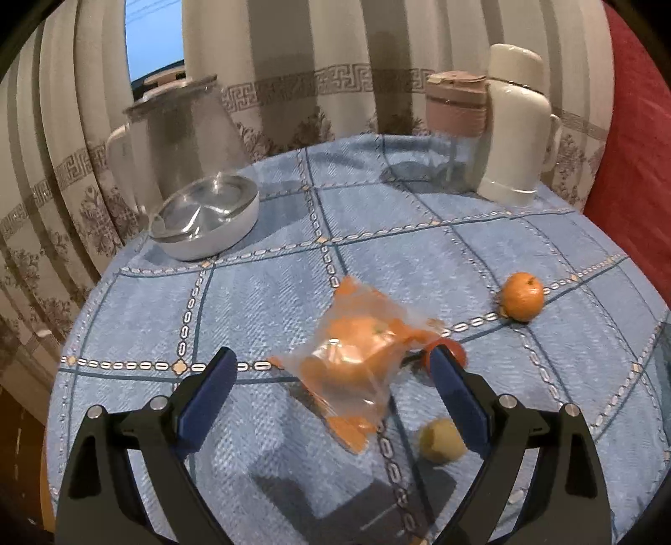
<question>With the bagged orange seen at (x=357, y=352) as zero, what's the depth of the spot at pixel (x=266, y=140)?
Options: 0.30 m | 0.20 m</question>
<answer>0.30 m</answer>
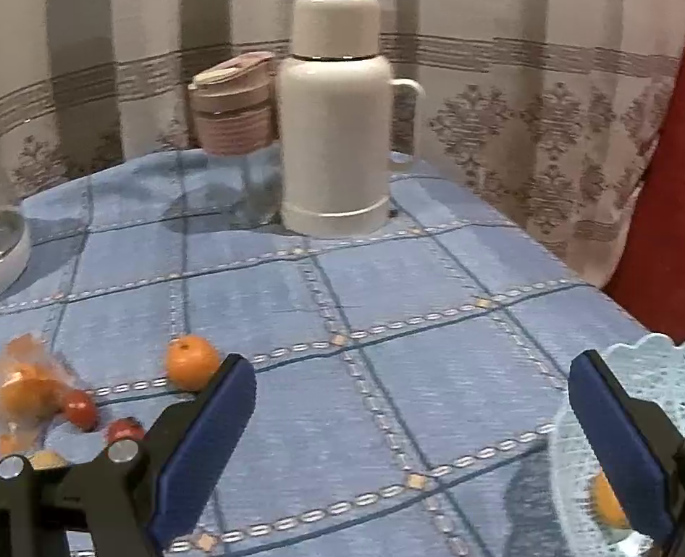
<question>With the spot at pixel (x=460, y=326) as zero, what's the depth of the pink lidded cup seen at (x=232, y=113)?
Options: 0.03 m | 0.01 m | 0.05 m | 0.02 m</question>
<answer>0.05 m</answer>
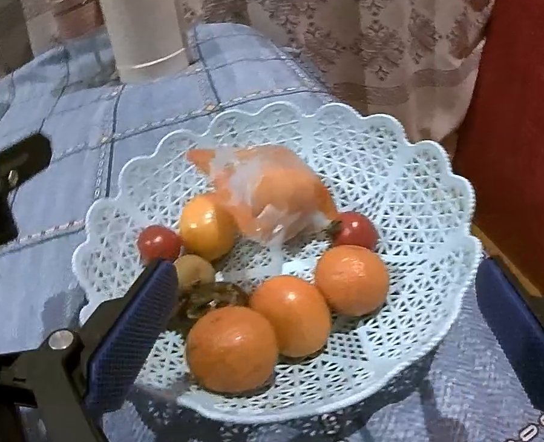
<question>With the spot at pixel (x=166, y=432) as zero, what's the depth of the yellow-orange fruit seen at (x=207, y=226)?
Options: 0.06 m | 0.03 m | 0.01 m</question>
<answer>0.06 m</answer>
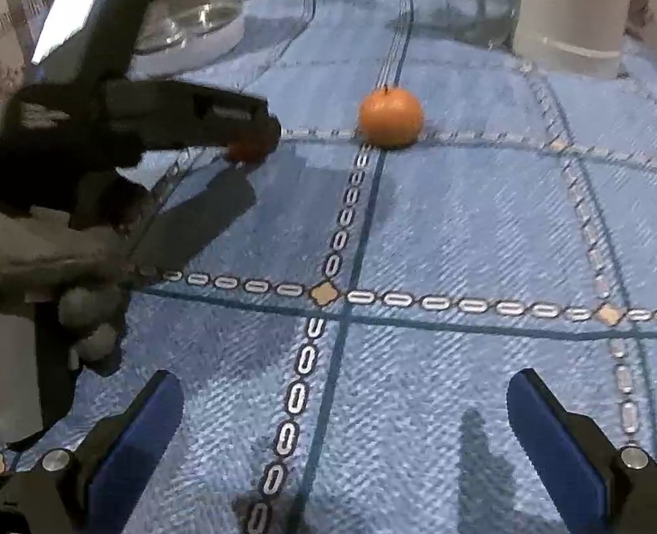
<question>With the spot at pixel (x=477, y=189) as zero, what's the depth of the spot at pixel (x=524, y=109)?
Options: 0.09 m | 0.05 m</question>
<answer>0.05 m</answer>
